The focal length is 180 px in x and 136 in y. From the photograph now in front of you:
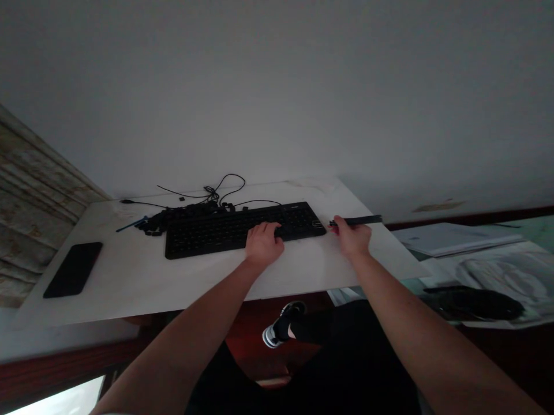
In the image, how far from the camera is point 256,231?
42.4cm

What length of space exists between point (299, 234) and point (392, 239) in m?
0.23

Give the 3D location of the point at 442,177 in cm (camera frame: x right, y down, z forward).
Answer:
(81.3, -20.4, 109.0)

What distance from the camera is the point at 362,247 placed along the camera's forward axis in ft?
1.38

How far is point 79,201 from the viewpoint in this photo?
456 millimetres

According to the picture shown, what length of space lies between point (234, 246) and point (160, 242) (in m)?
0.20

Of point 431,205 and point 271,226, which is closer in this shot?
point 271,226

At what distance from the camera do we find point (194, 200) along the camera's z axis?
0.55 m

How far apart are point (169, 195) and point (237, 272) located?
416 millimetres

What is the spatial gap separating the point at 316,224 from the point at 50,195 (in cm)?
70.5

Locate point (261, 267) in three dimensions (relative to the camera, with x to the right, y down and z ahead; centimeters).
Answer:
(-3.4, 16.5, 37.3)

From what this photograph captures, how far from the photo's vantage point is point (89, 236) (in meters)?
0.42

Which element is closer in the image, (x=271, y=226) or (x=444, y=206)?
(x=271, y=226)

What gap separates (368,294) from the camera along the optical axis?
14.53 inches

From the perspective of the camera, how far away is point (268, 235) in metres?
0.41

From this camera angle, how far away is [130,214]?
47.6 centimetres

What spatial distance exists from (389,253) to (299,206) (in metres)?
0.26

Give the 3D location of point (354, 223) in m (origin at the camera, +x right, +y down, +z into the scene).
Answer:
(0.175, 0.049, 0.466)

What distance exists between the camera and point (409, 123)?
37.81 inches

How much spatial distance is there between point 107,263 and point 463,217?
1.51 meters
